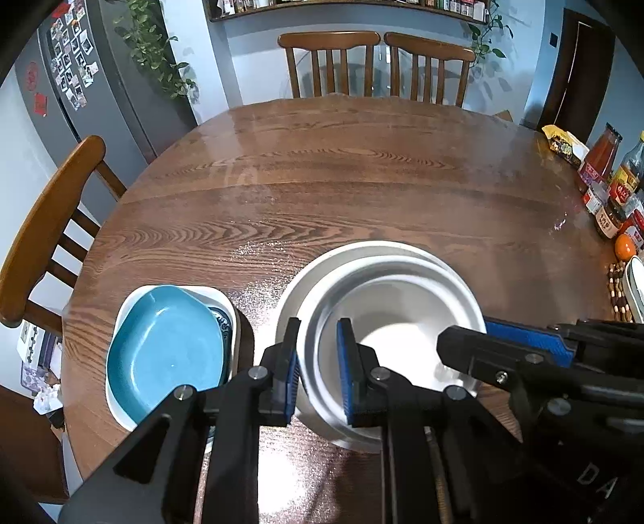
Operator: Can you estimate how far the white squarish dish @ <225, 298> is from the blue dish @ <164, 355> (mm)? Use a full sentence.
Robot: From the blue dish @ <164, 355> to the white squarish dish @ <225, 298> it is 81 millimetres.
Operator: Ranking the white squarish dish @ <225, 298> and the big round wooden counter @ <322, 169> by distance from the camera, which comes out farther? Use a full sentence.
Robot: Of the two, the white squarish dish @ <225, 298> and the big round wooden counter @ <322, 169>, the farther is the big round wooden counter.
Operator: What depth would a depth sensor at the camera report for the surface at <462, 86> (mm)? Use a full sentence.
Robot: Looking through the camera, the surface at <462, 86> is about 777 millimetres away.
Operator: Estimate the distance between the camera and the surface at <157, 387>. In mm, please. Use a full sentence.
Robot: In this image, the depth of the surface at <157, 387> is roughly 158 millimetres.
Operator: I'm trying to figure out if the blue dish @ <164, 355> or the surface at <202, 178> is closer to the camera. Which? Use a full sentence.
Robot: The blue dish @ <164, 355> and the surface at <202, 178> differ in depth, and the closer of them is the blue dish @ <164, 355>.
